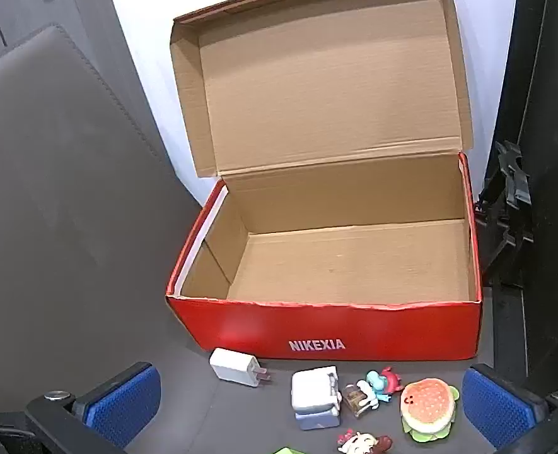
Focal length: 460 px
### Pick the farther one: the point at (370, 181) or the point at (302, 230). Reply in plain English.
It would be the point at (302, 230).

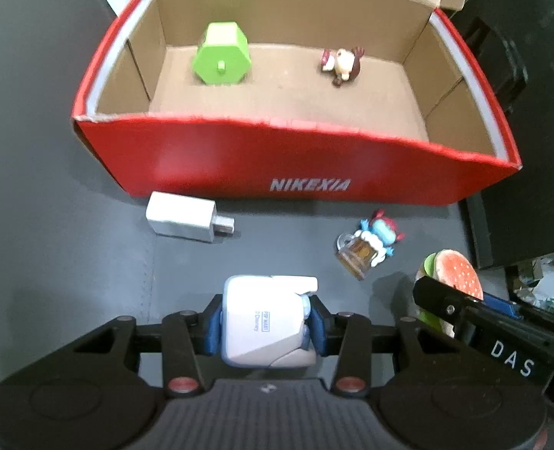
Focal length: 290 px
### Pick the farther one: the point at (243, 426) or the point at (119, 341). Reply in plain English.
It would be the point at (119, 341).

